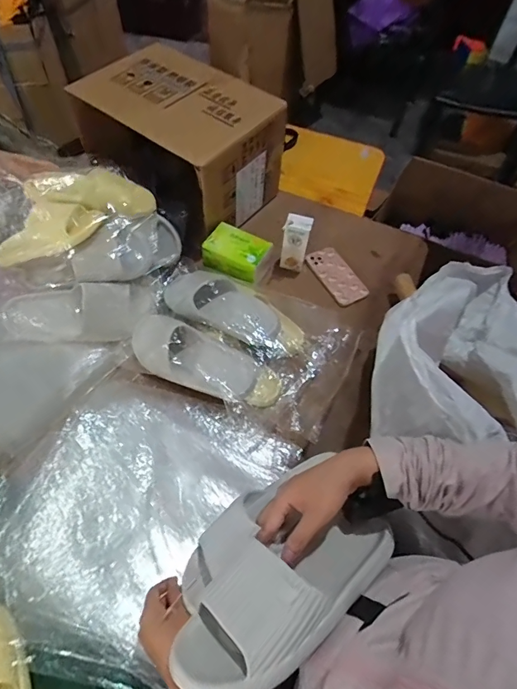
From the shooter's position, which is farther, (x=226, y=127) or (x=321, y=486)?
(x=226, y=127)

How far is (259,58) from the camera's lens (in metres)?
1.553

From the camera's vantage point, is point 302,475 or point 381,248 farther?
point 381,248

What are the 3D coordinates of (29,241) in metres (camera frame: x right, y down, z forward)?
(-0.412, -0.186, 0.724)

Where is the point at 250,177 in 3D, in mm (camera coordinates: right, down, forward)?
(-16, -364, 874)

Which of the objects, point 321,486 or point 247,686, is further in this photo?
point 321,486

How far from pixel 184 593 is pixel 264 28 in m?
1.744

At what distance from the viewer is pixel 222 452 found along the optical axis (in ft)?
2.251

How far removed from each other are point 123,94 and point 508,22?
1581 mm

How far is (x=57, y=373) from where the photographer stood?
2.467ft

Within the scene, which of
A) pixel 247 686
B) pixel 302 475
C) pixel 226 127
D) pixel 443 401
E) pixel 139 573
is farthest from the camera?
pixel 226 127

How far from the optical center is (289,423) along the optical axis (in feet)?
2.369

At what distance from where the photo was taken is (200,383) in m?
0.704

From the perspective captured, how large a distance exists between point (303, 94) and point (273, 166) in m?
1.053

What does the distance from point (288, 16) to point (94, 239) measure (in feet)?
4.085

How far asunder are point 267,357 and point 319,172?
26.06 inches

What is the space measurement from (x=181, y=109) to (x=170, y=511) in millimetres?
732

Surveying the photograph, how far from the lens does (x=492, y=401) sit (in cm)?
74.7

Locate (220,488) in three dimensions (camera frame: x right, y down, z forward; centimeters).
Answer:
(-6.2, 23.8, 66.2)

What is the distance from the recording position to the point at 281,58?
1549 millimetres

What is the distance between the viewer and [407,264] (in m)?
0.963

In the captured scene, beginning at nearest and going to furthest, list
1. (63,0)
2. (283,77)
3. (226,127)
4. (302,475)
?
(302,475), (226,127), (63,0), (283,77)

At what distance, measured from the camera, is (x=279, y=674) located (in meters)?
0.348
